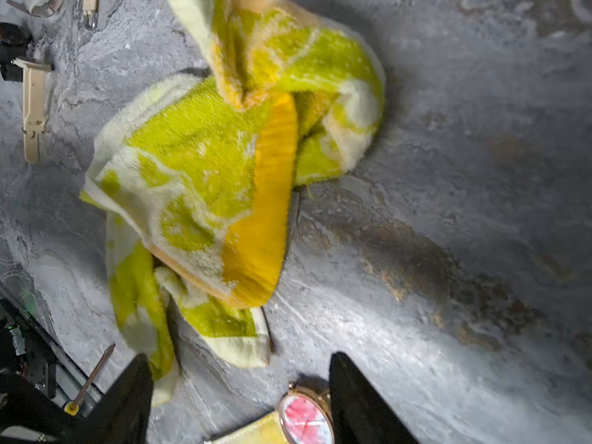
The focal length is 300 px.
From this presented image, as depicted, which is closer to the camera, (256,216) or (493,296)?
(493,296)

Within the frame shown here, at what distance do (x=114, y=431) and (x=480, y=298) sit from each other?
12.7 centimetres

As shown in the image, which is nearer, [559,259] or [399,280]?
[559,259]

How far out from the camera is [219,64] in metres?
0.12

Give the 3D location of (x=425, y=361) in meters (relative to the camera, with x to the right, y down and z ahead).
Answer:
(0.051, 0.053, 0.140)

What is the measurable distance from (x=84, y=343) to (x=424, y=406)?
0.32 meters

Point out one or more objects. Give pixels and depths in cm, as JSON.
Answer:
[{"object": "crumpled yellow cloth", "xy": [221, 161], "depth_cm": 14.6}]

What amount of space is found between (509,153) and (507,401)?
0.08 metres

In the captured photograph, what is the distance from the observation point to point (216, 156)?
0.484 ft

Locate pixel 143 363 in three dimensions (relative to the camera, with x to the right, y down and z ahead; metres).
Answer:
(-0.045, 0.038, 0.084)

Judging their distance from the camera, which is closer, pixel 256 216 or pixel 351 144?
pixel 351 144

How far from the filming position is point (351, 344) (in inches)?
6.07

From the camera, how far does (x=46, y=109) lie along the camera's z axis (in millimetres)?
298

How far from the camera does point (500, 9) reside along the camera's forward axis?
0.381ft

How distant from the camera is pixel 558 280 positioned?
0.12 metres

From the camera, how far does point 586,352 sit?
118mm

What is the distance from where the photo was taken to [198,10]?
0.10m

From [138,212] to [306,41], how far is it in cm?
13.1
